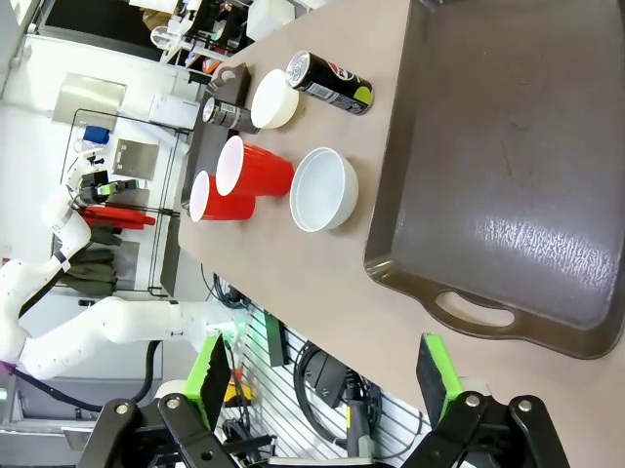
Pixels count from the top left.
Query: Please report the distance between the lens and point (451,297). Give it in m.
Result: 0.335 m
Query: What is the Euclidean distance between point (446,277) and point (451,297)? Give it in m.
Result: 0.023 m
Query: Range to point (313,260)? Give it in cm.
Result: 52.3 cm
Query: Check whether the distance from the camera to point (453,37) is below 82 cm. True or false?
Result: True
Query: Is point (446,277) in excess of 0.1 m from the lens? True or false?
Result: True
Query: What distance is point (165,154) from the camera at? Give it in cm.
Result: 360.4 cm
